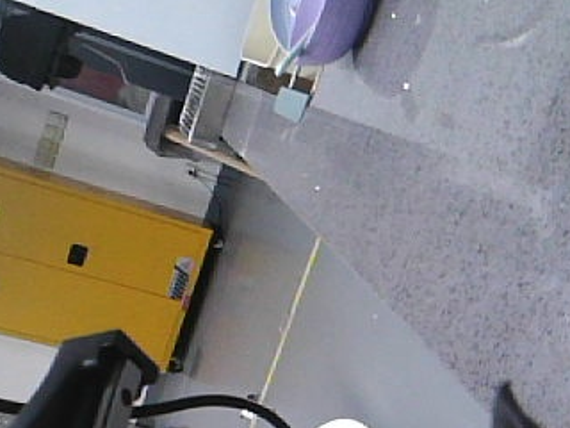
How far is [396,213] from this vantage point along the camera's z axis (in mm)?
647

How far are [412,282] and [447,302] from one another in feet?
0.206

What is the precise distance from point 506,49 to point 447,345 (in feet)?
0.628

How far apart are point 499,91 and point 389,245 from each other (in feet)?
0.493

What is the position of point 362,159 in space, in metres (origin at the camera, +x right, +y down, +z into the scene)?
(0.068, -0.047, 0.765)

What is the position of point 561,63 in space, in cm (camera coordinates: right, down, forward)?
(15.2, -8.2, 47.9)

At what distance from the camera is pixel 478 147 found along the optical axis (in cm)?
54.8

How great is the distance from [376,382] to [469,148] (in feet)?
0.567

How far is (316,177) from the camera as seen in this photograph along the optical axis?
2.937ft

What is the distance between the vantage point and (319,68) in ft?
3.360

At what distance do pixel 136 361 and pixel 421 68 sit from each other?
0.481m

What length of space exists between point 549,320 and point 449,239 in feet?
0.458

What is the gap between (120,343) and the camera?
0.845 feet

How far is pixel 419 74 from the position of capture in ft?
2.275

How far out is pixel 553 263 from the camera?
42.6 cm

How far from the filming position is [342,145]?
0.839m

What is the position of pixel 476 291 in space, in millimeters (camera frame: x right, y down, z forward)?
(109, 44, 491)

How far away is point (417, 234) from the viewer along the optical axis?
0.597m
